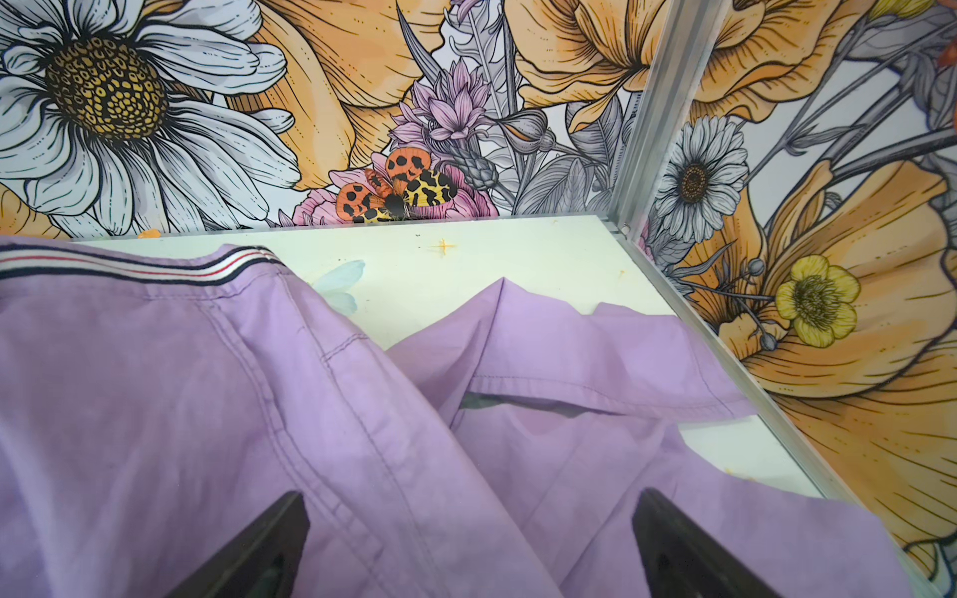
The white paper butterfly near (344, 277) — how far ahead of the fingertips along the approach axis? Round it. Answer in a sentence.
The remaining forward travel before the fingers are even with the white paper butterfly near (344, 277) is 0.25m.
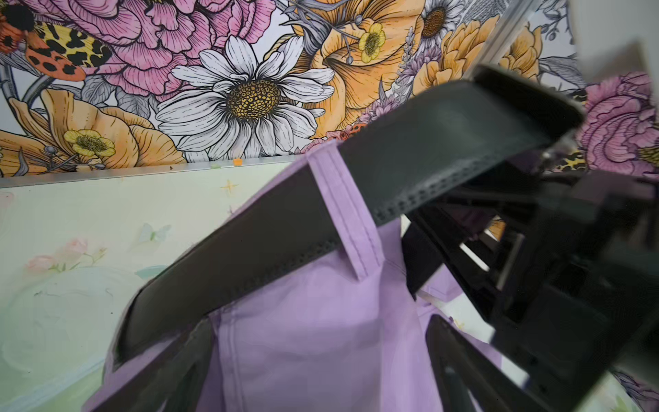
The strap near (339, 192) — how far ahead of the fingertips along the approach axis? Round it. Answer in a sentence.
The remaining forward travel before the fingers are even with the strap near (339, 192) is 0.01m.
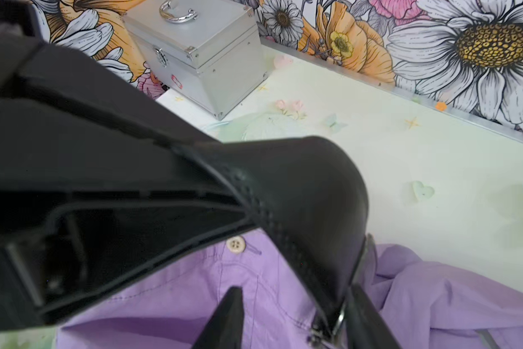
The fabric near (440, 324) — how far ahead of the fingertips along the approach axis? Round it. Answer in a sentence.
The remaining forward travel before the fingers are even with the fabric near (440, 324) is 0.14m.
